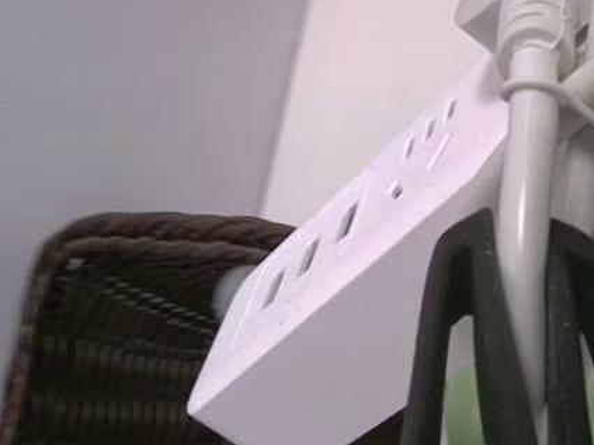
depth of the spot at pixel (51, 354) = 402 mm.
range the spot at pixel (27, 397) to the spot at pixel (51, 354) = 20 mm.
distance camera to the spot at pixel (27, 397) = 395 mm.
